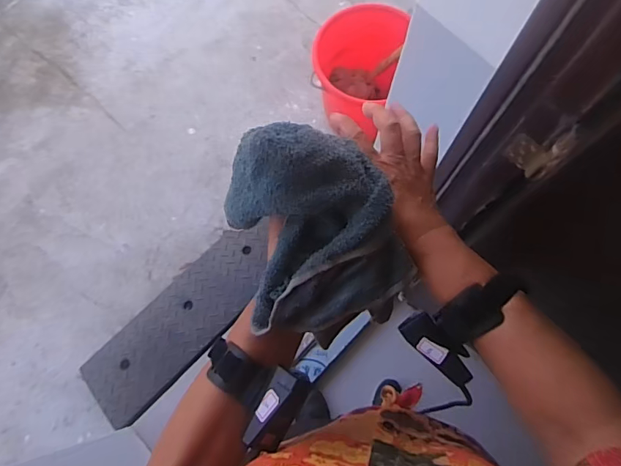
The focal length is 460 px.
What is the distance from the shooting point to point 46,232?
157.7 centimetres

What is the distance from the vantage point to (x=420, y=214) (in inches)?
15.96

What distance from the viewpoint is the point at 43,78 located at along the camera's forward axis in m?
1.825

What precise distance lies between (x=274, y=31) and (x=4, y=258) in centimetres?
130.9

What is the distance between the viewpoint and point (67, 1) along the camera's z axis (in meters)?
1.942

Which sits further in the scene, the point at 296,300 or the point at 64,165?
the point at 64,165

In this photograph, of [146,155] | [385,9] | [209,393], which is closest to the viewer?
[209,393]

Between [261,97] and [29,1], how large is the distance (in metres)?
1.080

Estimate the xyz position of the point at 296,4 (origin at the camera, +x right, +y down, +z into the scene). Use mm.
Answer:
(-58, -976, 1962)

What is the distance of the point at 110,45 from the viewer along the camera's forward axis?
6.328 feet

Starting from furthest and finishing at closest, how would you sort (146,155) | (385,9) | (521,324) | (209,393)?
(146,155), (385,9), (209,393), (521,324)

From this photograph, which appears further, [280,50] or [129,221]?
[280,50]

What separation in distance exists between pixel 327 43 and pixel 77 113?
1001 mm

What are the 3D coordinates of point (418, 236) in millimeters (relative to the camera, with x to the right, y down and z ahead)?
(93, 3, 396)

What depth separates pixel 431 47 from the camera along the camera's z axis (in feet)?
2.363

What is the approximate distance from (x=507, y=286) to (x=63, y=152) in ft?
5.670

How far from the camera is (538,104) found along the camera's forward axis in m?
0.560

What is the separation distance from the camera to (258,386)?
1.308 feet

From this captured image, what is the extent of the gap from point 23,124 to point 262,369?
70.30 inches

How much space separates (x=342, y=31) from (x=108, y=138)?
0.922 metres

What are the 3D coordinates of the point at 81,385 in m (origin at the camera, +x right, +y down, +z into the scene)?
(-0.712, 0.475, 1.431)

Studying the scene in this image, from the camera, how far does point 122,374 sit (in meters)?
1.385

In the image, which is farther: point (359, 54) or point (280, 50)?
point (280, 50)
